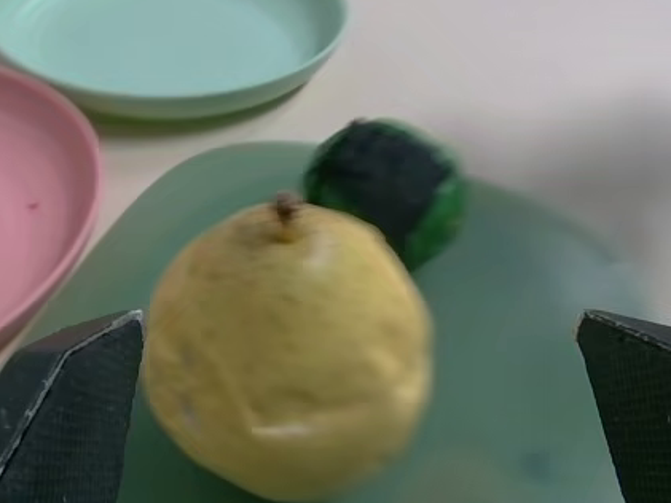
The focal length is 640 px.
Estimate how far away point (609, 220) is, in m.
0.27
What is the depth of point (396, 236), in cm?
19.9
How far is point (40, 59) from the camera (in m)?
0.32
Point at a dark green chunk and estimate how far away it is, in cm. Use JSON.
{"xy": [378, 172], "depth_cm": 20.4}
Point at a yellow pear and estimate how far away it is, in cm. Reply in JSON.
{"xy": [290, 354], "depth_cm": 12.2}
